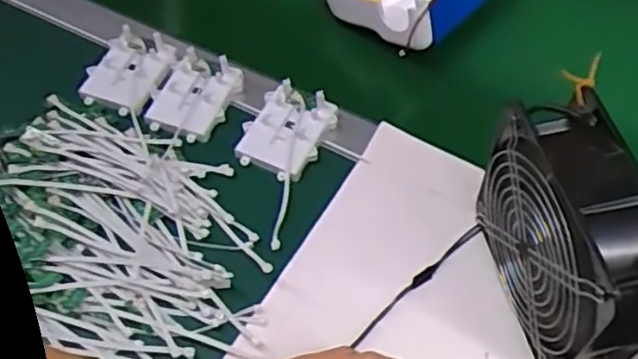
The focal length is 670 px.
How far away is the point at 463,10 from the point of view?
2.073 ft

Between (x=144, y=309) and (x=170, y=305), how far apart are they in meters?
0.018

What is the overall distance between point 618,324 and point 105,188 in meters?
0.387

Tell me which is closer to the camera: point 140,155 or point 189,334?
point 189,334

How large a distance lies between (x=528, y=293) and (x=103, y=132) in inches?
14.28

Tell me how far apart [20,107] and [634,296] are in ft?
1.657

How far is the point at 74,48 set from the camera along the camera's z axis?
63.8cm

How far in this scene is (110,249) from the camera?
51.4 cm

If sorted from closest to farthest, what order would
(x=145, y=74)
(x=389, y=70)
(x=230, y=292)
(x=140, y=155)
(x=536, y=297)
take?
(x=536, y=297), (x=230, y=292), (x=140, y=155), (x=145, y=74), (x=389, y=70)

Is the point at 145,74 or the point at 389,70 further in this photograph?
the point at 389,70

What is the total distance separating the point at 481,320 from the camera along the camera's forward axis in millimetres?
502

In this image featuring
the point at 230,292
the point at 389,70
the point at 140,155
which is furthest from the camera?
the point at 389,70

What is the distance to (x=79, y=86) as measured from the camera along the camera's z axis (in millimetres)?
603

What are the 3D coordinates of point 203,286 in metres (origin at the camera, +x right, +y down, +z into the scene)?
(-0.083, 0.078, 0.490)

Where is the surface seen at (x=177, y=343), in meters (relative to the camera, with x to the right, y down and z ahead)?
(-0.100, 0.116, 0.477)

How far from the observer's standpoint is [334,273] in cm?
52.0

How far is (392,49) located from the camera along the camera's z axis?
2.140ft

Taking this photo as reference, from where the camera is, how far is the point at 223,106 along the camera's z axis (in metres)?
0.597

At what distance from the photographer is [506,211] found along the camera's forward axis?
462mm

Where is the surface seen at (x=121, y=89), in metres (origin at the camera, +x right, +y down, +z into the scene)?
(-0.177, -0.081, 0.605)

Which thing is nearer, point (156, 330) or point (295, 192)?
point (156, 330)

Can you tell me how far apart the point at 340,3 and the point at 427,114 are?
0.484ft

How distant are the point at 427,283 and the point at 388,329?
0.162ft
